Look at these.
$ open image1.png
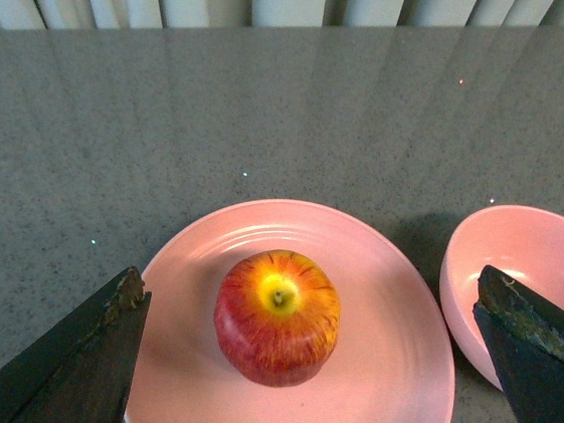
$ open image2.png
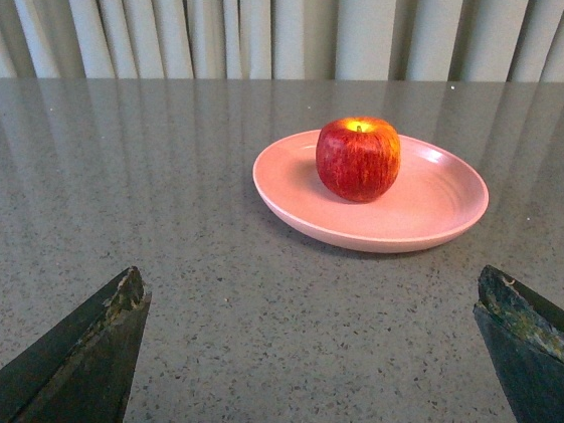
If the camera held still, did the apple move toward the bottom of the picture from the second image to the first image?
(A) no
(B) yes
(B)
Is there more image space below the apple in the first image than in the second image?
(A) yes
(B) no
(B)
